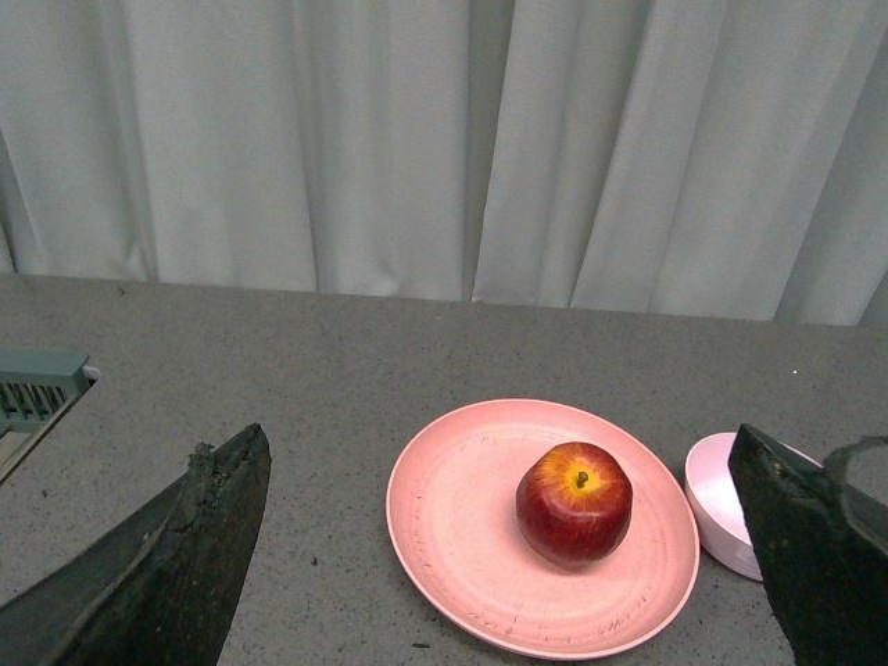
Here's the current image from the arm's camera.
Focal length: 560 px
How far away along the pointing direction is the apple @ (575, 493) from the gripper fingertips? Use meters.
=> Roughly 0.186 m.
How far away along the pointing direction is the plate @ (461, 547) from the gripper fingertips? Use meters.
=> Roughly 0.195 m.
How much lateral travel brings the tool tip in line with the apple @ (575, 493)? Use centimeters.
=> Approximately 7.7 cm right.
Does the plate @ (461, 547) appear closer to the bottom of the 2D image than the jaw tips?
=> Yes.
